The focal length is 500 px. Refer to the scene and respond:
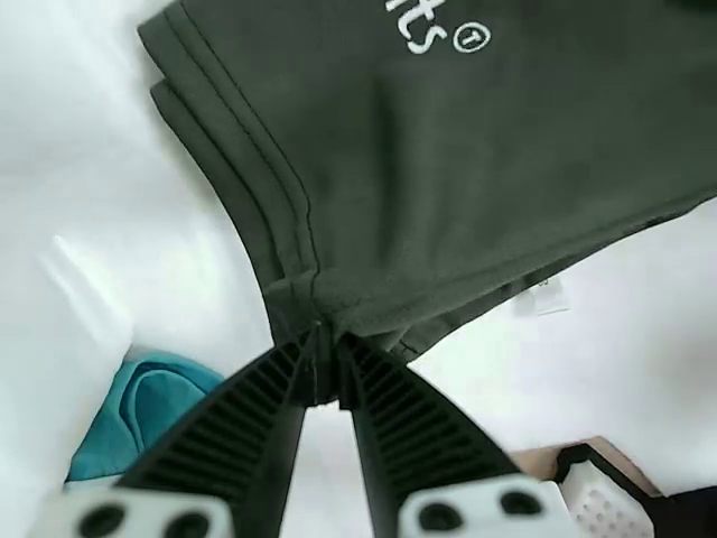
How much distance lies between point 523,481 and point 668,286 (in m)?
0.187

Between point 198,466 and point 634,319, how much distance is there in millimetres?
212

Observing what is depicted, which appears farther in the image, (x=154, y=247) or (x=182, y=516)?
(x=154, y=247)

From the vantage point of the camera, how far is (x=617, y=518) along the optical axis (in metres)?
0.262

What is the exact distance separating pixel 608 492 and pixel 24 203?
30.3 centimetres

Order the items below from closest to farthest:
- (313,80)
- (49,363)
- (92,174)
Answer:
(313,80)
(92,174)
(49,363)

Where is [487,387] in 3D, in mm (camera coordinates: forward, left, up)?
(247, -63, -57)

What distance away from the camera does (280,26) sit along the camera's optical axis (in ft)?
0.563

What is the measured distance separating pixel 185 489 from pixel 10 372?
203mm

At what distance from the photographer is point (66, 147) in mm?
199

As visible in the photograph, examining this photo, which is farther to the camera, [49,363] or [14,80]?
[49,363]

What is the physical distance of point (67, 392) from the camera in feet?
0.793

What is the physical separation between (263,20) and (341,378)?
0.405 ft

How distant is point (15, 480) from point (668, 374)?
0.318 metres

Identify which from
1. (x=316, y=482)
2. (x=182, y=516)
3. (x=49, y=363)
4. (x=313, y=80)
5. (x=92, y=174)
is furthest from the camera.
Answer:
(x=316, y=482)

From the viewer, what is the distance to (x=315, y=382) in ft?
0.413

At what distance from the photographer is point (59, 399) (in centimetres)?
24.3

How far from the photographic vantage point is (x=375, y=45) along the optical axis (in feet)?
0.570

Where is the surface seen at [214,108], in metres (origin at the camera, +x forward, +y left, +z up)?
(0.175, 0.050, 0.056)

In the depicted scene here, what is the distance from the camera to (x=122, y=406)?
23.3 cm

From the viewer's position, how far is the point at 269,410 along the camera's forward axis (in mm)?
101

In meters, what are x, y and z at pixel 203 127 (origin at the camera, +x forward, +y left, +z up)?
(0.179, 0.055, 0.051)

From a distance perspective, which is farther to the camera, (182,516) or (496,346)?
(496,346)
